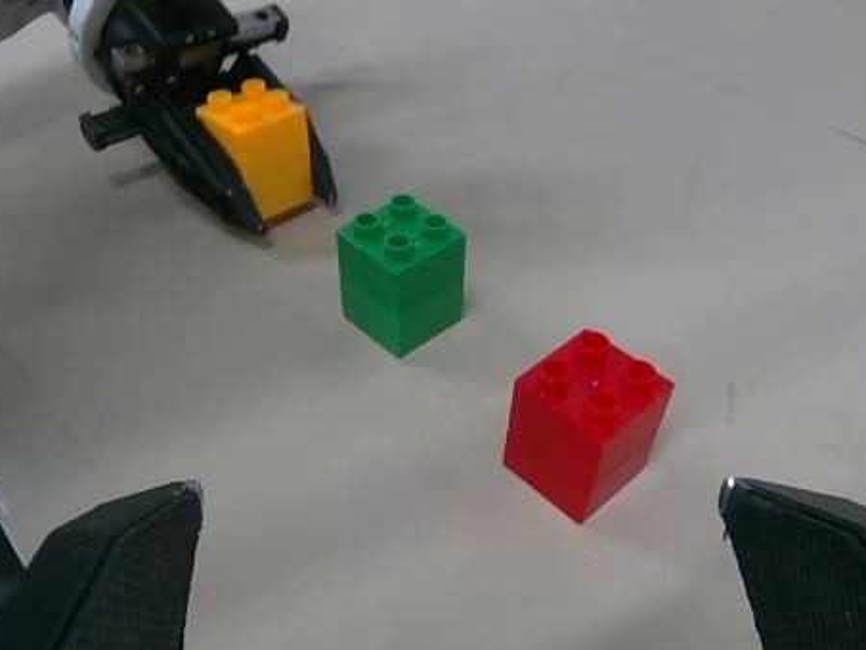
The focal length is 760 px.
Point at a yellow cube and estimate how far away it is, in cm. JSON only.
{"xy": [257, 123], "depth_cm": 27.4}
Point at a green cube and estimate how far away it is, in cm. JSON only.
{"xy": [402, 251], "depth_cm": 23.1}
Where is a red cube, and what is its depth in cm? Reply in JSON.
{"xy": [587, 408], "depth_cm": 19.0}
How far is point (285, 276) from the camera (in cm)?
28.7
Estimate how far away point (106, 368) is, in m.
0.258
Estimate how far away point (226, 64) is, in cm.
31.3
